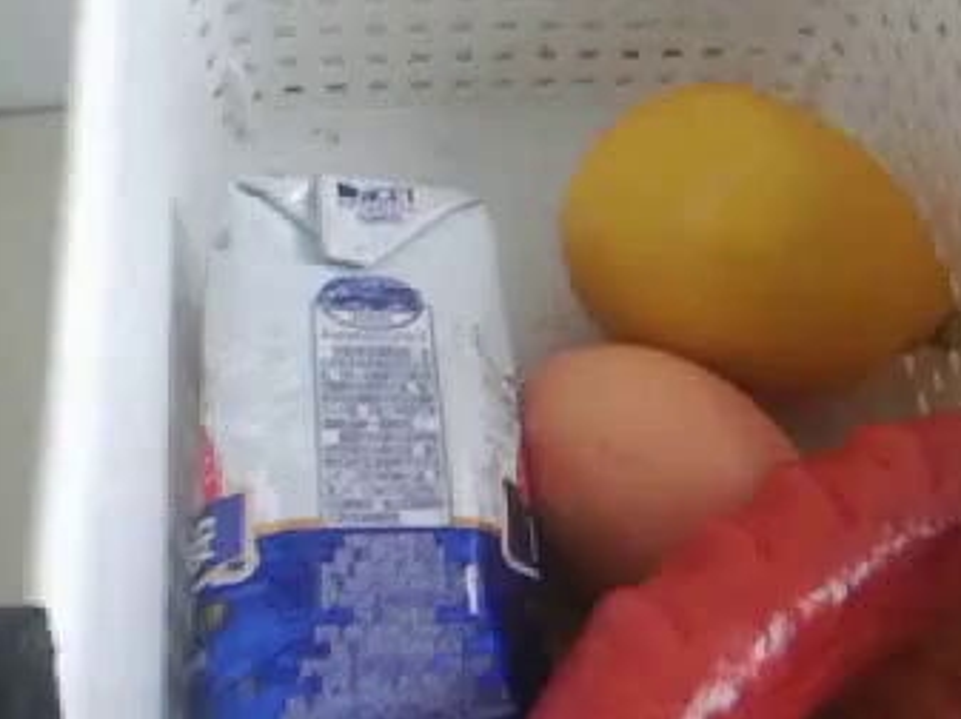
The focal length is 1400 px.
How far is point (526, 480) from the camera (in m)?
0.209
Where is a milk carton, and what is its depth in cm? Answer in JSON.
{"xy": [355, 514], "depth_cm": 18.9}
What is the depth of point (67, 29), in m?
0.275
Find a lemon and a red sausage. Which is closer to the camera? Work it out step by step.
Lemon: pixel (745, 235), depth ≈ 22.6 cm
Red sausage: pixel (794, 634), depth ≈ 17.4 cm
Depths: 17.4 < 22.6
Closer: red sausage
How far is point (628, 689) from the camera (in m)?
0.163
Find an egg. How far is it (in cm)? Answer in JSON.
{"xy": [640, 455], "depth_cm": 21.4}
